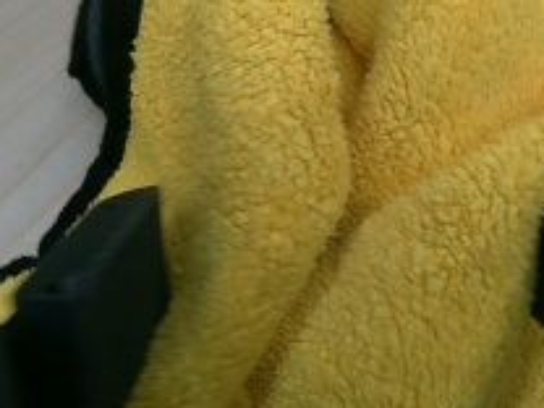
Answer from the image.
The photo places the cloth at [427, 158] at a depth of 94 millimetres.
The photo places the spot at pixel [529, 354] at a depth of 92 millimetres.
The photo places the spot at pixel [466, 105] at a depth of 94 millimetres.
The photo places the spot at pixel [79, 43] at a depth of 162 millimetres.
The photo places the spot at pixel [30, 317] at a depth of 63 millimetres.
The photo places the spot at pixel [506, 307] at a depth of 87 millimetres.
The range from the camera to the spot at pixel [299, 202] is 87 millimetres.
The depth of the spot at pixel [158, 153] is 99 millimetres.
